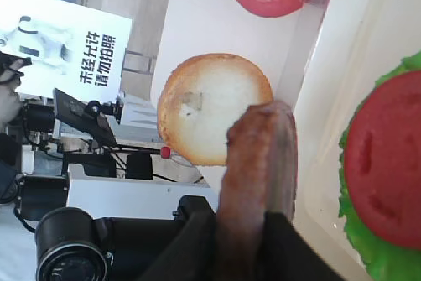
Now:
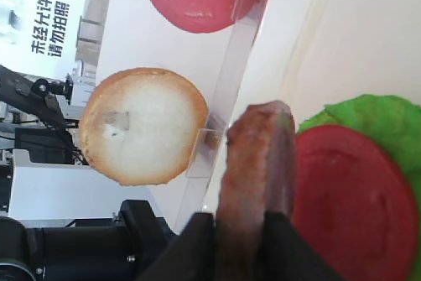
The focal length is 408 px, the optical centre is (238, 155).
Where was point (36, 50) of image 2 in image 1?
[84, 80]
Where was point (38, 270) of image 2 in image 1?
[108, 254]
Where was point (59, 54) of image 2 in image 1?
[105, 83]
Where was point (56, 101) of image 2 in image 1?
[106, 122]
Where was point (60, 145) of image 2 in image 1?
[106, 167]
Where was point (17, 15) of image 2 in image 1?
[67, 48]
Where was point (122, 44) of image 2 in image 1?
[178, 54]
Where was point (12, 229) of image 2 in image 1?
[82, 216]
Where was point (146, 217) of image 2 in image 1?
[204, 211]
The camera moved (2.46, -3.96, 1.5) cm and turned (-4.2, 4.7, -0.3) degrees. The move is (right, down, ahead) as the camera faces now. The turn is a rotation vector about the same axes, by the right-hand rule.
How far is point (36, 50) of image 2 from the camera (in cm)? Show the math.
In image 1: (84, 80)
Lens distortion: small
With the camera's turn undone = (84, 80) rotated by (4.2, -4.7, 0.3) degrees = (42, 44)
Parallax in x = 42 - 36 = 6 px, too small to triangulate
Depth ~ 264.8 cm
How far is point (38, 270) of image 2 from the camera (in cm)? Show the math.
In image 1: (108, 254)
Lens distortion: small
With the camera's turn undone = (108, 254) rotated by (4.2, -4.7, 0.3) degrees = (72, 225)
Parallax in y = 225 - 270 = -45 px
Pixels from centre = 225 - 155 = 70 px
Depth = (focal length * move down - pixels from centre * move ahead) / parallax = (408 * (-3.96) - 70 * 1.5) / (-45) = (-1615.68 - 105) / (-45) = -1720.68 / (-45) = 38.2 cm
